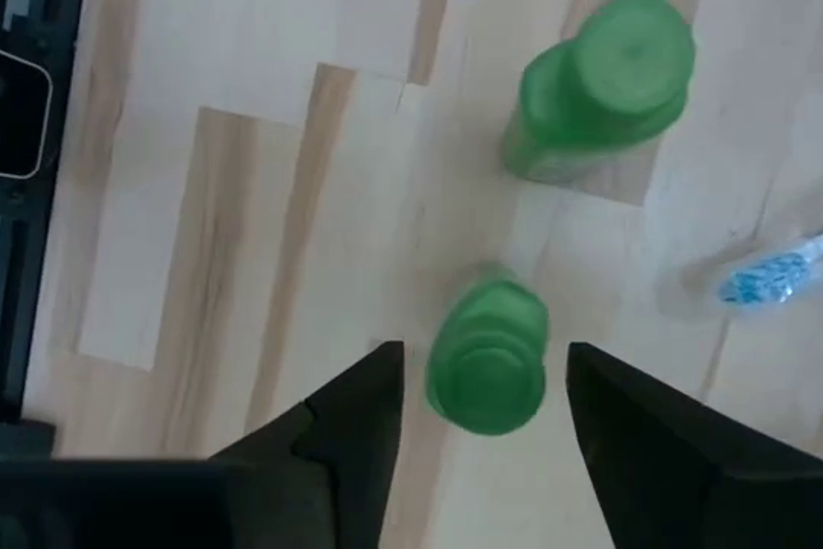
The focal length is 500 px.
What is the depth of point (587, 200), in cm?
18.7
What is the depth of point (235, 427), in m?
0.20
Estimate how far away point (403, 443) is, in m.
0.20
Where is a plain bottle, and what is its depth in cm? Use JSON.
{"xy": [604, 84], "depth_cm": 8.8}
